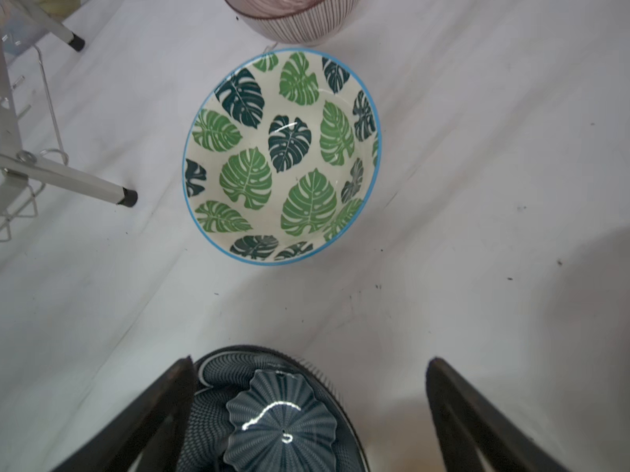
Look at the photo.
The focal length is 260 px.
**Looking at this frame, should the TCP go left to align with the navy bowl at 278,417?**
Yep.

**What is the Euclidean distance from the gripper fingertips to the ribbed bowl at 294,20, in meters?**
0.181 m.

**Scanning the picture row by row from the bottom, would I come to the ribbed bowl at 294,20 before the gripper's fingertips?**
Nope.

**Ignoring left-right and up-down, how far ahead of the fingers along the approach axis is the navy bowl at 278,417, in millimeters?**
38 mm.

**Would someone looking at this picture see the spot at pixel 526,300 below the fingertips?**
Nope.

